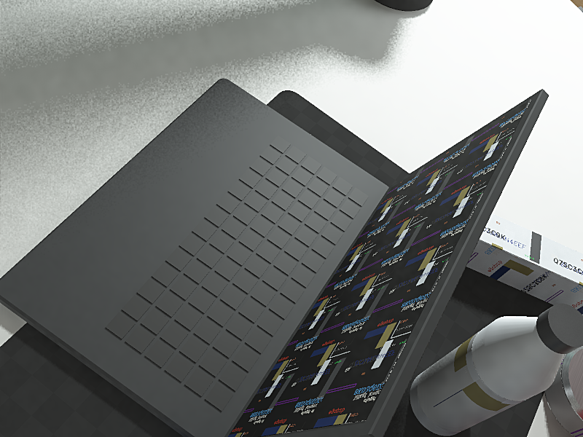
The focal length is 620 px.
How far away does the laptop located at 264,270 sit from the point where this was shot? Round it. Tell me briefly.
About 22 inches.
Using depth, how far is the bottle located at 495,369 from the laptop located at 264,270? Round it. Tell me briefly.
Somewhere around 8 inches.
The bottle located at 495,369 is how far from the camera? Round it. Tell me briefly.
It's roughly 17 inches from the lens.
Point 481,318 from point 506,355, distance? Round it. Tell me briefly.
Around 7 inches, point to point.
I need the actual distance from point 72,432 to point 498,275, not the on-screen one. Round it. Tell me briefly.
Roughly 16 inches in a straight line.
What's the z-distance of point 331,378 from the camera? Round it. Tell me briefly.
15 inches or so.
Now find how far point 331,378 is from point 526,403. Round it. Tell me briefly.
I'd say 11 inches.
